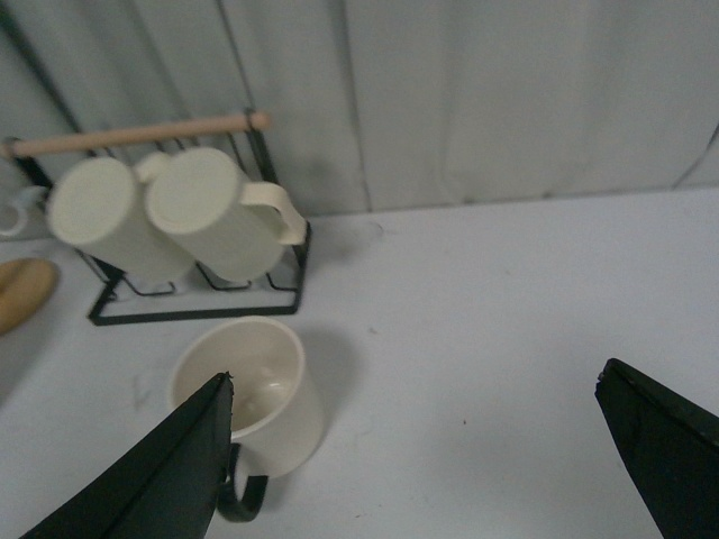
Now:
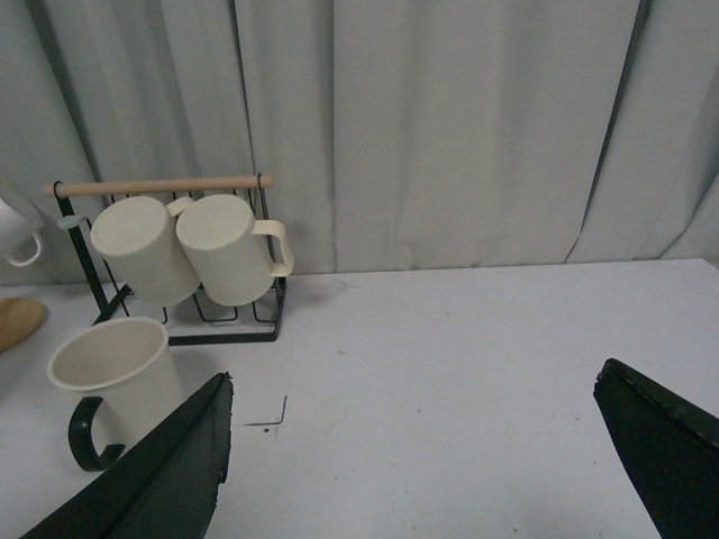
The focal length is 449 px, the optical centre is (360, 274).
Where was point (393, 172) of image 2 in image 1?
[437, 87]
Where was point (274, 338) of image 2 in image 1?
[294, 310]
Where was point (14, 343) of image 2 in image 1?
[24, 316]
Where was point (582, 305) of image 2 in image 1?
[696, 257]
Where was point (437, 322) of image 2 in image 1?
[495, 285]
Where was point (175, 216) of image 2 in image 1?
[146, 185]
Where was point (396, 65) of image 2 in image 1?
out of view
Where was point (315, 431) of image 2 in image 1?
[336, 446]
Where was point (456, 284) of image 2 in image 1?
[522, 226]
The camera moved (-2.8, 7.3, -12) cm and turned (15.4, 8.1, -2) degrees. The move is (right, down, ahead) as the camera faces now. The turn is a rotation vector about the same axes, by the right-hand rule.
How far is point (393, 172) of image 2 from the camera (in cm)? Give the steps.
Match in image 1: (437, 87)
Lens distortion: small
Corrected for the turn = (437, 87) rotated by (-15.4, -8.1, 2) degrees = (373, 220)
Disparity in y = 220 - 172 = 48 px
Pixels from centre = 220 - 274 = -54 px
Depth = (focal length * move down - pixels from centre * move ahead) / disparity = (449 * 7.3 - (-54) * (-12)) / 48 = (3277.7 - 648) / 48 = 2629.7 / 48 = 54.8 cm
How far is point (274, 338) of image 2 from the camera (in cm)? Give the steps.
Match in image 1: (294, 310)
Lens distortion: small
Corrected for the turn = (294, 310) rotated by (-15.4, -8.1, 2) degrees = (217, 437)
Disparity in y = 437 - 338 = 99 px
Pixels from centre = 437 - 274 = 163 px
Depth = (focal length * move down - pixels from centre * move ahead) / disparity = (449 * 7.3 - 163 * (-12)) / 99 = (3277.7 - (-1956)) / 99 = 5233.7 / 99 = 52.9 cm
